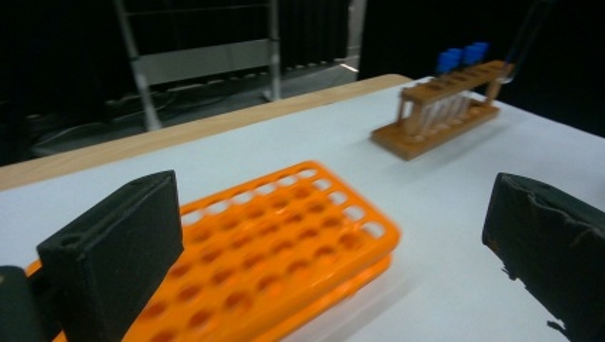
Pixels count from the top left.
From the point at (63,71), how far is the point at (478,284) in feet? No need to be exact.
Answer: approx. 6 feet
How far does the point at (254,16) lie from the point of view of this shot in feet? No need to be exact.
Answer: approx. 7 feet
Is the gap between the camera and the point at (478,284) smaller than 0.61 feet?
Answer: nope
If I drew a straight line from the point at (219,106) to the point at (226,304), how long would it be in feet? No need to be exact.
Answer: approx. 6 feet
